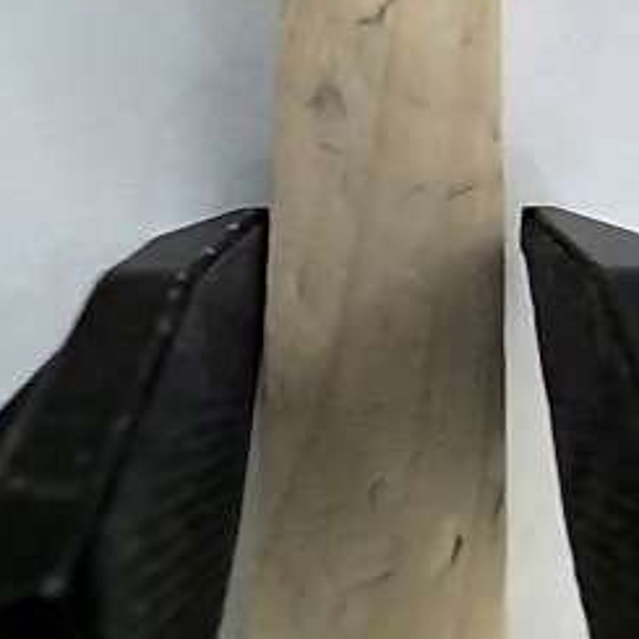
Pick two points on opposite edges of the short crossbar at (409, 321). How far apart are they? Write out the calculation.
Real size ~ 2.6 cm
Edge pixels: (264, 323), (502, 321)
Apparent size = sqrt((502 - 264)**2 + (323 - 321)**2) = 238 px
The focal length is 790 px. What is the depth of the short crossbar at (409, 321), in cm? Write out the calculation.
Distance = focal length * real size / apparent size = 790 * 2.6 / 238 = 8.6 cm
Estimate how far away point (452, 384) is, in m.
0.09
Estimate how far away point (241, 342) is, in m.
0.08
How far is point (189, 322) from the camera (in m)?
0.07
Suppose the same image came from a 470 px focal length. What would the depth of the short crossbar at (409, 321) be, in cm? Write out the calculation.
Distance = focal length * real size / apparent size = 470 * 2.6 / 238 = 5.1 cm
